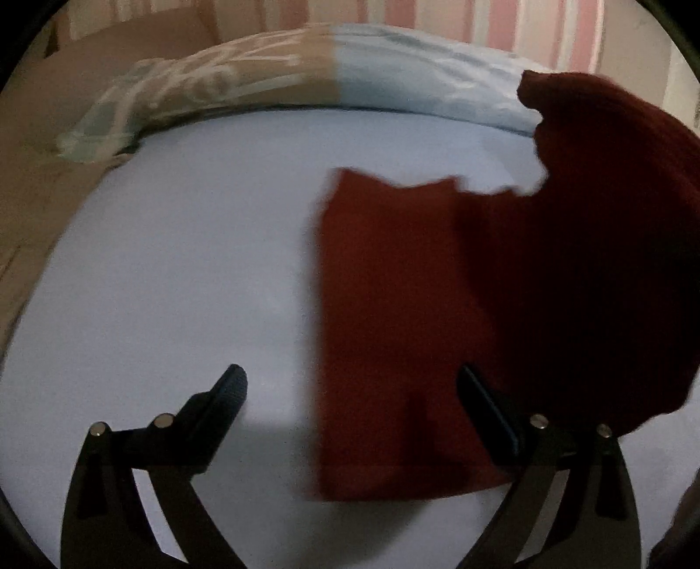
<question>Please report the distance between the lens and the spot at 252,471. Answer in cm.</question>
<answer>13.2 centimetres</answer>
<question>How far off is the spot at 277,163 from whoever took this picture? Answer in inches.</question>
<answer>12.8 inches</answer>
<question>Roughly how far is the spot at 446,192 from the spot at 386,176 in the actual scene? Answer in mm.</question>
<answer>81 millimetres</answer>
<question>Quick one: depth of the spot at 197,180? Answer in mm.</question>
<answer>319 millimetres</answer>
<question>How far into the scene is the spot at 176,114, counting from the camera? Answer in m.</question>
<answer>0.478 metres</answer>
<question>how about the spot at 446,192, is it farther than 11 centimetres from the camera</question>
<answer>Yes</answer>
